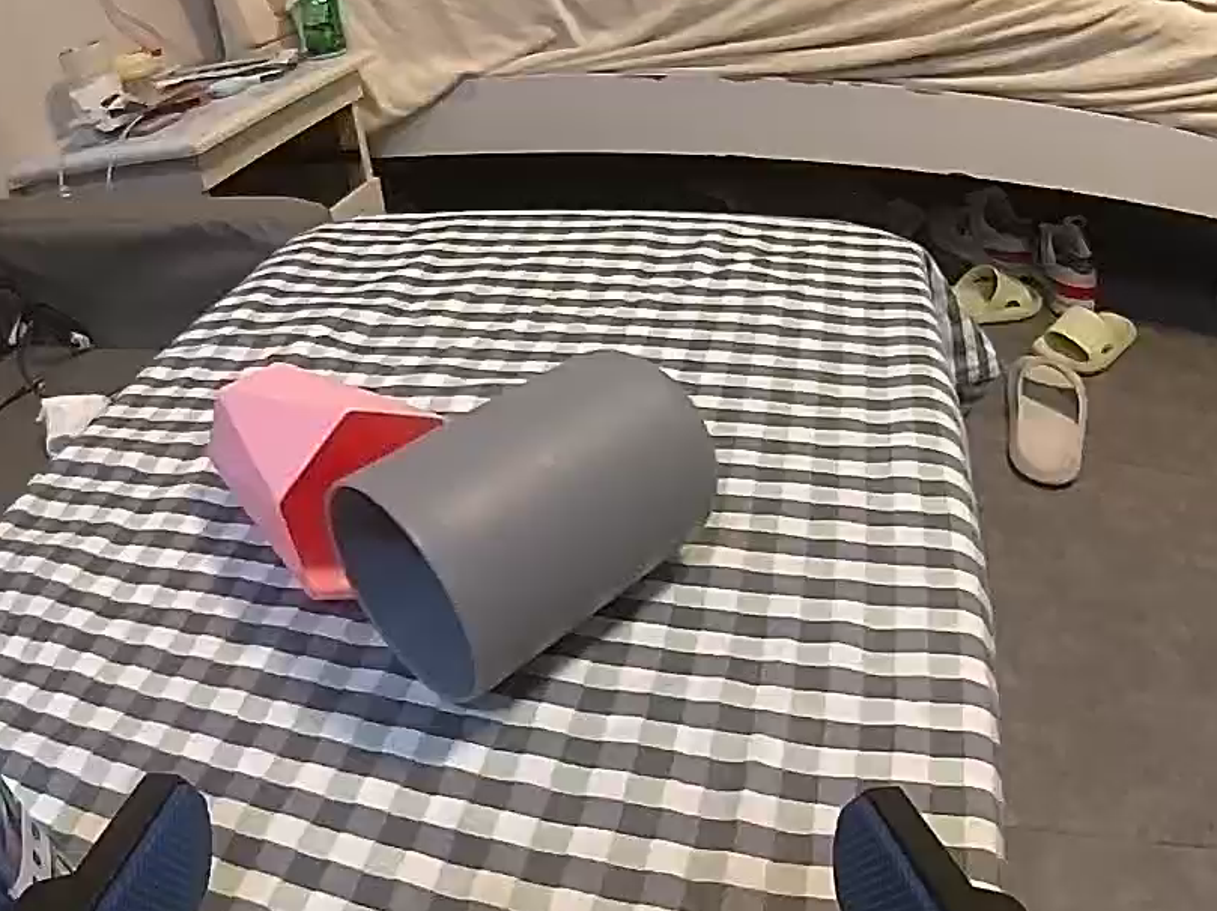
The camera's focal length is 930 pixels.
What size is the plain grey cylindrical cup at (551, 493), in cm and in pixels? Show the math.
Actual span ≈ 11.6 cm
Endpoints: (368, 616), (689, 402)
Span in pixels = √((689 - 368)² + (616 - 402)²) = 386 px
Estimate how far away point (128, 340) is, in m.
0.957
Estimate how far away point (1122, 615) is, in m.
0.891
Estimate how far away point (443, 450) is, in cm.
24.6
